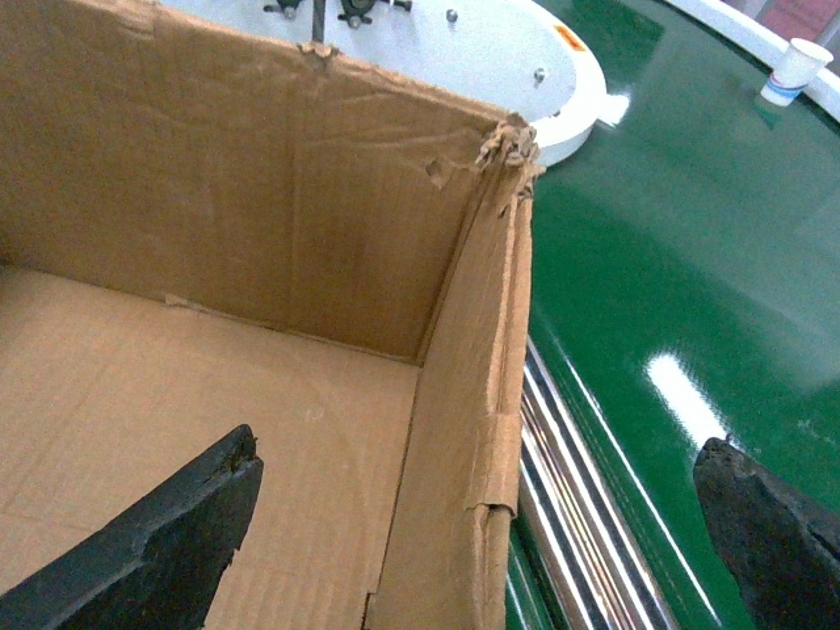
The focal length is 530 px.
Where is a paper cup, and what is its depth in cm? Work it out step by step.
Location: (797, 72)
Edges: (777, 63), (808, 83)
Apparent span = √((808 − 777)² + (83 − 63)²) = 37 px
Actual span ≈ 6.1 cm
Distance = focal length × actual span / apparent span = 530 × 6.1 / 37 = 87.4 cm
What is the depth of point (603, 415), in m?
0.41
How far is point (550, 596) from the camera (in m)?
0.31
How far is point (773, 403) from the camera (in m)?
0.47
